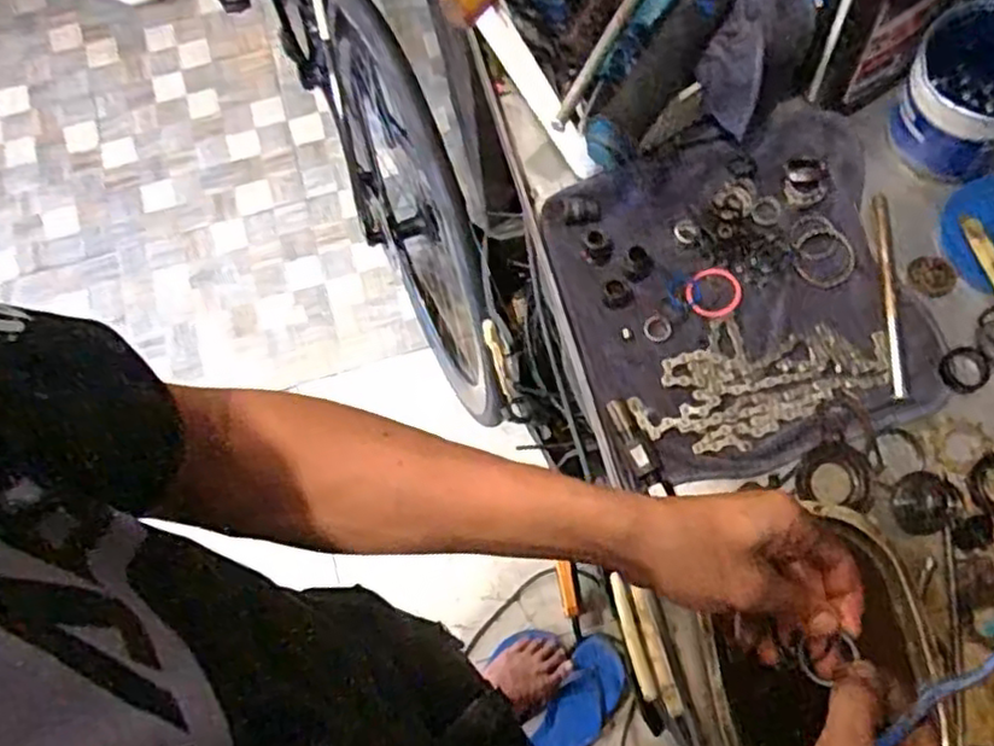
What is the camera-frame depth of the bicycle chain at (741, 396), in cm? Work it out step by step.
Opposite edges: (654, 442), (880, 332)
True span parallel to the image plane ≈ 19.4 cm
Span in pixels = √((880 − 654)² + (442 − 332)²) = 251 px
Focal length ≈ 780 px
Depth = focal length × true span ÷ span in pixels = 780 × 19.4 ÷ 251 = 60.3 cm
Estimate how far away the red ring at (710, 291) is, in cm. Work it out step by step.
Opposite edges: (683, 294), (743, 294)
True span parallel to the image plane ≈ 4.8 cm
Span in pixels = 743 − 683 = 60 px
Depth = focal length × true span ÷ span in pixels = 780 × 4.8 ÷ 60 = 62.4 cm
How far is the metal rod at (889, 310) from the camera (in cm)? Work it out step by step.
Opposite edges: (879, 193), (900, 402)
True span parallel to the image plane ≈ 16.8 cm
Span in pixels = √((900 − 879)² + (402 − 193)²) = 210 px
Depth = focal length × true span ÷ span in pixels = 780 × 16.8 ÷ 210 = 62.4 cm
